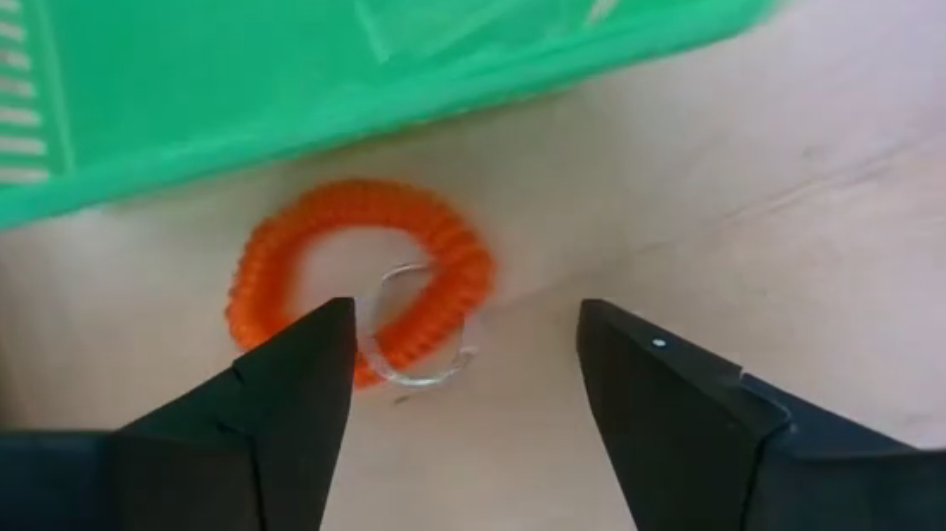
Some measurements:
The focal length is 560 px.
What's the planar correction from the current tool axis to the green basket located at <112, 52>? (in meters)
You'd move 0.084m to the left and 0.049m up.
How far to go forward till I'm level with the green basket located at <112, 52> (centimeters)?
Roughly 4.5cm.
